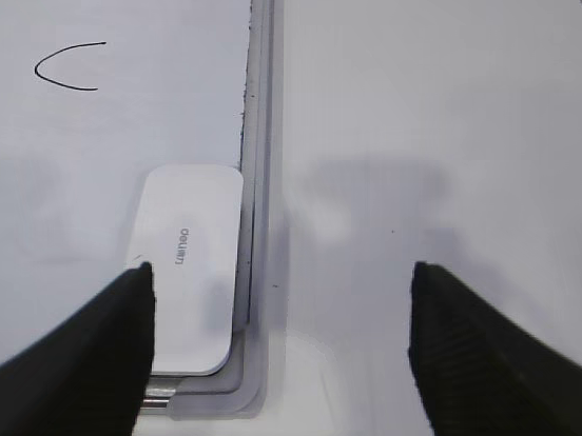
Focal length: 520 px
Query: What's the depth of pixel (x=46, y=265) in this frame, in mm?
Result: 322
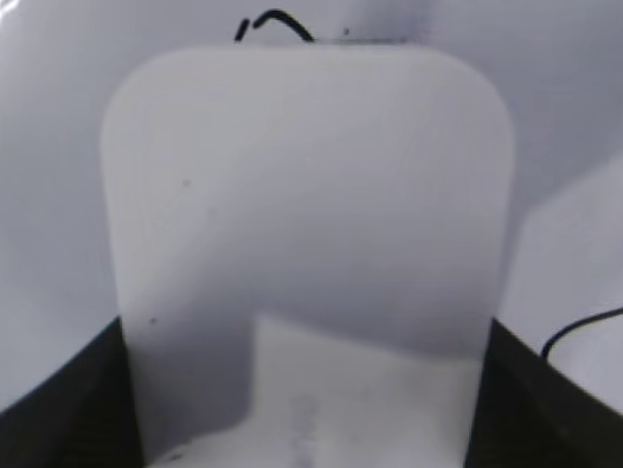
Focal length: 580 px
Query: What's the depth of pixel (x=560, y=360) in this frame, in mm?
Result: 166
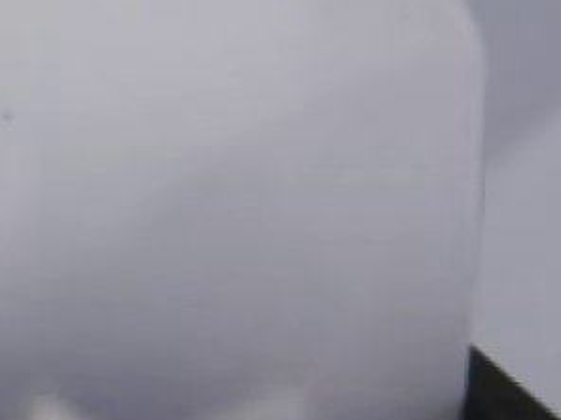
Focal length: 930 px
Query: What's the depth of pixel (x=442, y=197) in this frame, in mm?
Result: 96
